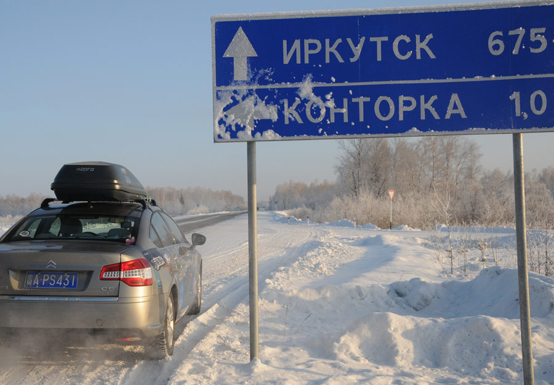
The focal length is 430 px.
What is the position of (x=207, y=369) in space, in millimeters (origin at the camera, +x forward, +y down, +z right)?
(4090, 1704, -666)

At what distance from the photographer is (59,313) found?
3.81 meters

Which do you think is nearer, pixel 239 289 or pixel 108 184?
pixel 108 184

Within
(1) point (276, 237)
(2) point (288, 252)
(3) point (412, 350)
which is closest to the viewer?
(3) point (412, 350)

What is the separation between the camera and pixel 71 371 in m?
4.21

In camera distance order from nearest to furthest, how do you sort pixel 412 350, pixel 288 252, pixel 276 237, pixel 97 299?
pixel 97 299, pixel 412 350, pixel 288 252, pixel 276 237

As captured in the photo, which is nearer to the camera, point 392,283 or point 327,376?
point 327,376

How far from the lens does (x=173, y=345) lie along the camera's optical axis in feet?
15.7

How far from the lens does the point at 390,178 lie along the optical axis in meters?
50.0

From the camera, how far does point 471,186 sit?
39781mm

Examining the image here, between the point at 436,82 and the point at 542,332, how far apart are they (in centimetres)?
297

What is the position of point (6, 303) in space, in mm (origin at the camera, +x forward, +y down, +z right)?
(3822, 995, -2430)

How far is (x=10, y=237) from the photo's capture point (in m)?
4.51

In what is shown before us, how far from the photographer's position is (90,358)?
4.54 meters

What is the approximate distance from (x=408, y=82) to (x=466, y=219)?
34.9 metres

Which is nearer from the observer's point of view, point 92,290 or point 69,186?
point 92,290

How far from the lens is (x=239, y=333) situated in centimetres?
560

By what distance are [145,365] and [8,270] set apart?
1.62 m

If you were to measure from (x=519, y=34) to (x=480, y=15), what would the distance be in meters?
0.39

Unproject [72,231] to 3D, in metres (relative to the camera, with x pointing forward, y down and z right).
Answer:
(4.66, 0.43, -2.24)

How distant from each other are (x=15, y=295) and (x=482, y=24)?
16.2 feet

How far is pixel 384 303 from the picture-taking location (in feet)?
22.2

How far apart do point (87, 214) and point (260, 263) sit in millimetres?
8120
